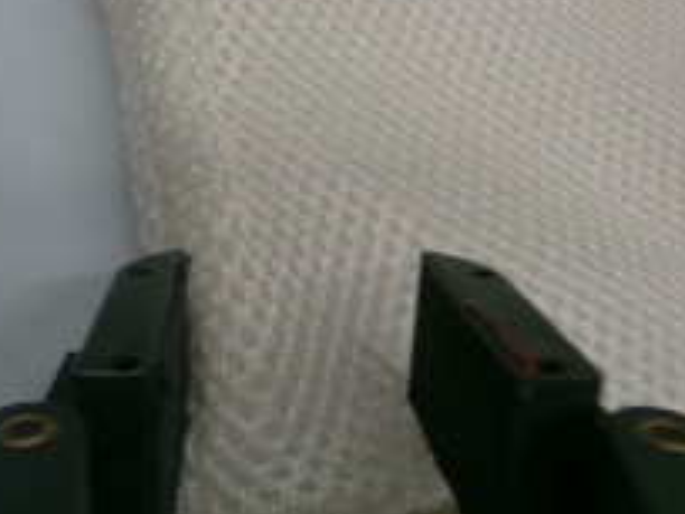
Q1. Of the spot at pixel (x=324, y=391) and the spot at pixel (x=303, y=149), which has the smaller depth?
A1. The nearer one is the spot at pixel (x=324, y=391).

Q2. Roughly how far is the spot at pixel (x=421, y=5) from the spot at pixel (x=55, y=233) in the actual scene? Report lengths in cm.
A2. It's about 9.8 centimetres.

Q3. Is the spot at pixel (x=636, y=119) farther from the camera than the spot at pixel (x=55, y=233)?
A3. yes

